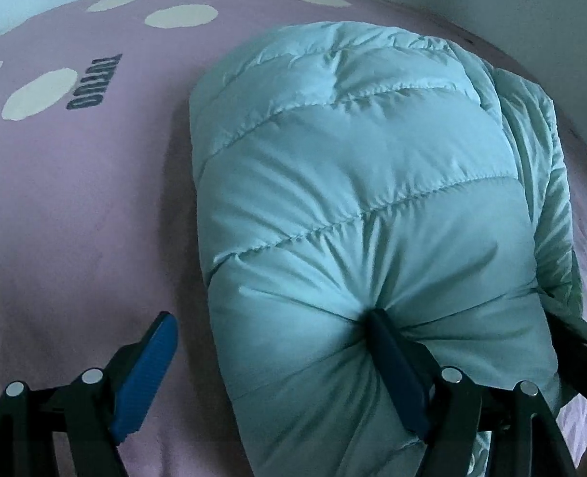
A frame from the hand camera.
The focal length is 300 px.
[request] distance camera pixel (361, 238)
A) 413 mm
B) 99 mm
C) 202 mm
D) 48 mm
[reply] B
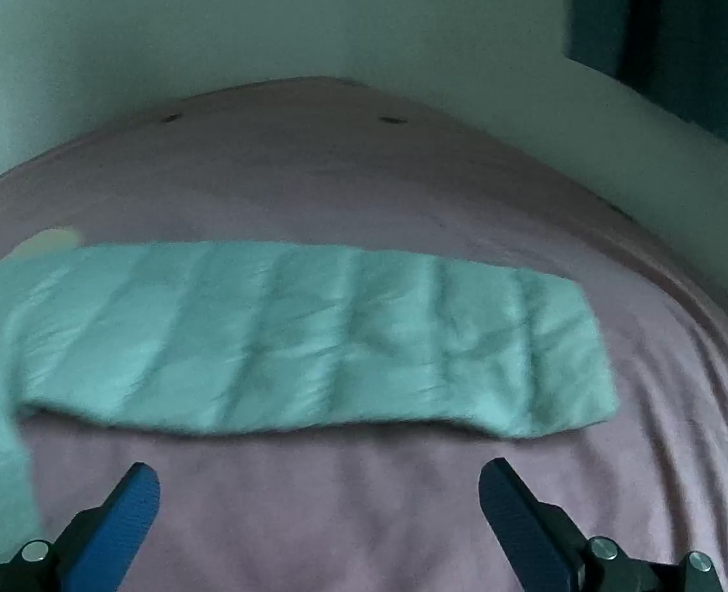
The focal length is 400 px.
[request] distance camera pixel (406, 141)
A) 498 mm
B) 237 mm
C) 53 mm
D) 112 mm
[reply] A
